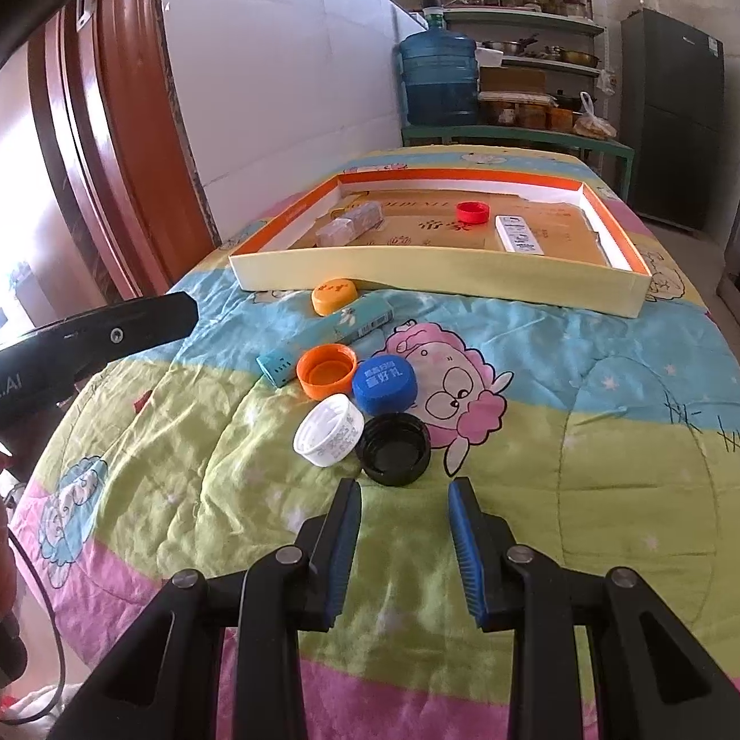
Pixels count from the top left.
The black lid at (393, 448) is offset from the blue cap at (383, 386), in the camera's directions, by 0.005 metres to the right, 0.026 metres down and 0.012 metres back.
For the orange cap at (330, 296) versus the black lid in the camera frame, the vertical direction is up.
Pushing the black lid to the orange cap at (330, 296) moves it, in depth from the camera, farther
